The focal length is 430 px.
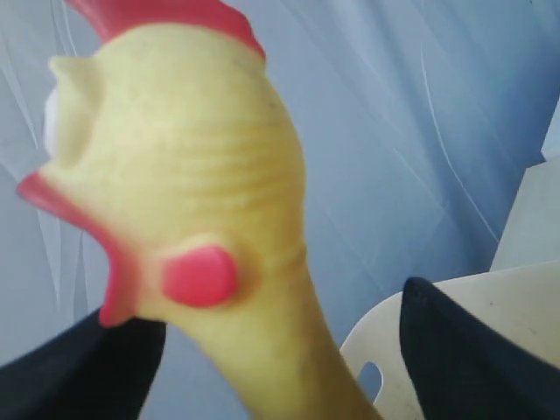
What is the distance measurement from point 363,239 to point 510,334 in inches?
11.37

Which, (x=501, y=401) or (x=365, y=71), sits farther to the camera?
(x=365, y=71)

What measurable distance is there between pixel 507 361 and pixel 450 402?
0.062 ft

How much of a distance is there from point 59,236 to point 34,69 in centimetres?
16.1

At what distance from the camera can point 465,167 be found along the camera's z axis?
84.4cm

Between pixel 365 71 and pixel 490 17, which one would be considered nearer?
pixel 365 71

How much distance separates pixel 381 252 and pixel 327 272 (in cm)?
11.4

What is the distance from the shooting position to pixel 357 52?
29.04 inches

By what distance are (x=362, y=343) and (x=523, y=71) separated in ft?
3.453

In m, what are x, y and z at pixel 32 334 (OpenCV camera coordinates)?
(-0.202, 0.118, 0.357)

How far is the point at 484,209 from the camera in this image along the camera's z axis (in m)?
0.845

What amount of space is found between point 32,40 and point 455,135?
2.405 ft

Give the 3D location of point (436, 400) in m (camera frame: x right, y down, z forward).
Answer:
(0.035, 0.046, 0.096)

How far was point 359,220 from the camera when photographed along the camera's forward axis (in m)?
0.627

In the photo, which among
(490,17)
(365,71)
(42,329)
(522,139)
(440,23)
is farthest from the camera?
(490,17)

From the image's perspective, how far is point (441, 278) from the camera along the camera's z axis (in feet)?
2.305

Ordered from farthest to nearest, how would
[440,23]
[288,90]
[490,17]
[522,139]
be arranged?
[490,17], [522,139], [440,23], [288,90]

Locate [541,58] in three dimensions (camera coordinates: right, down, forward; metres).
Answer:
(0.757, -0.382, 1.257)

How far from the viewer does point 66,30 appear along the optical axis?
1.443 ft

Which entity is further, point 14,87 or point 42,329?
point 14,87

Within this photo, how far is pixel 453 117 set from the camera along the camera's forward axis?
87.1 centimetres

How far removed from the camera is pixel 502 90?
1.038m

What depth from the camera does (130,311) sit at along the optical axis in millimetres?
91
